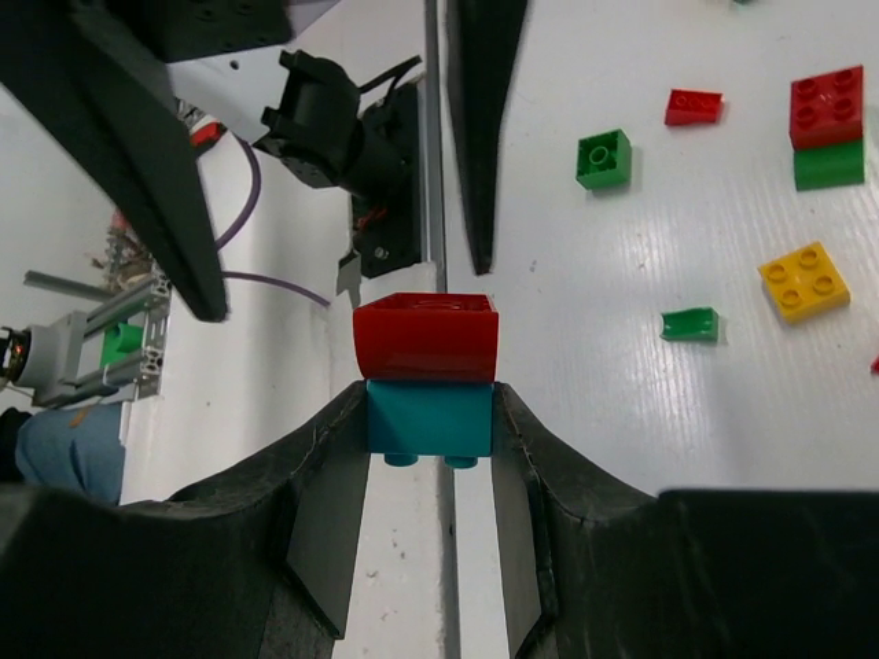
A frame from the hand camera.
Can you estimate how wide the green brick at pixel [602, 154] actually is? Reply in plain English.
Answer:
Best guess: 3.6 cm.
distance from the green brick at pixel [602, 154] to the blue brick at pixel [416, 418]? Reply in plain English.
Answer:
30.8 cm
